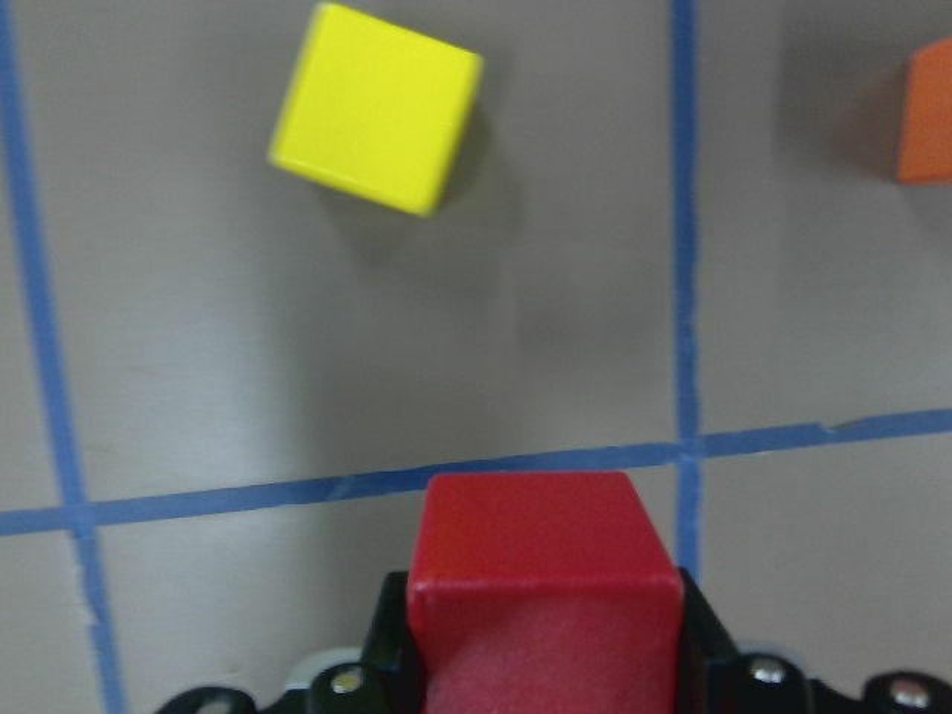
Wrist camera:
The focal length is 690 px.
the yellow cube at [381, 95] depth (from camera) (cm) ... 20.6
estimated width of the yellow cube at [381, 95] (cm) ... 5.3
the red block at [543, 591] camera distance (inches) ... 5.1
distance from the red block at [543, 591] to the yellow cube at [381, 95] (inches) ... 5.9
